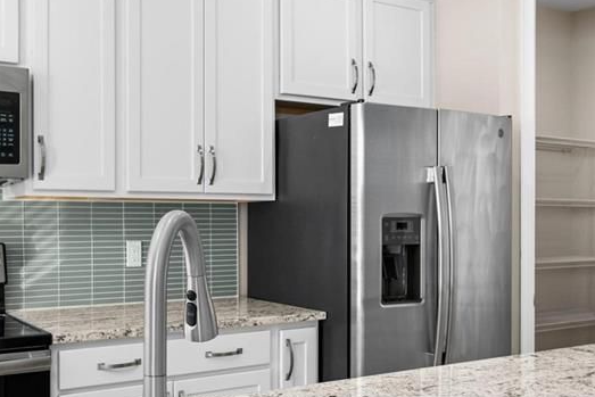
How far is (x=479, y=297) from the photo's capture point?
323cm

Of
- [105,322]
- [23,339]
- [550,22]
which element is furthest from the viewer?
[550,22]

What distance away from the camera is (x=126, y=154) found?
8.93 feet

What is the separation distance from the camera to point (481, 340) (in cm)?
323

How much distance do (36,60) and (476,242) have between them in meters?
1.97

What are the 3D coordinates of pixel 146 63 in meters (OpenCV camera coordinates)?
(-0.60, -0.53, 2.80)

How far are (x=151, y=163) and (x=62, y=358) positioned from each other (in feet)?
2.86

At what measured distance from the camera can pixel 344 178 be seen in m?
2.91

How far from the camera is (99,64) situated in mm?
2670

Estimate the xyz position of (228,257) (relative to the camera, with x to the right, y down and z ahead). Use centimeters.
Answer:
(-33, 28, 341)

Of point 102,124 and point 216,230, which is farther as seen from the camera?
point 216,230

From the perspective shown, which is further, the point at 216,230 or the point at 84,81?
the point at 216,230

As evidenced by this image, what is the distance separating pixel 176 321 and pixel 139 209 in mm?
721

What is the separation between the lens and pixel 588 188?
5.18m

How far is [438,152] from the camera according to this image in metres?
3.12

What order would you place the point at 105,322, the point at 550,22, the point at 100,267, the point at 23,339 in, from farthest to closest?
1. the point at 550,22
2. the point at 100,267
3. the point at 105,322
4. the point at 23,339

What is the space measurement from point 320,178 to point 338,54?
0.71m

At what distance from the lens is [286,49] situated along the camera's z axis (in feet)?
10.6

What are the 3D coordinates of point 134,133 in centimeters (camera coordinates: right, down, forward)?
(-63, -25, 275)

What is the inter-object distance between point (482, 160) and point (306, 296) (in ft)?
3.21

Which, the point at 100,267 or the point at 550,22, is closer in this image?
the point at 100,267

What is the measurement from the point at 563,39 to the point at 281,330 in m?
3.50

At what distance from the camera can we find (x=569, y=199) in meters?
5.03
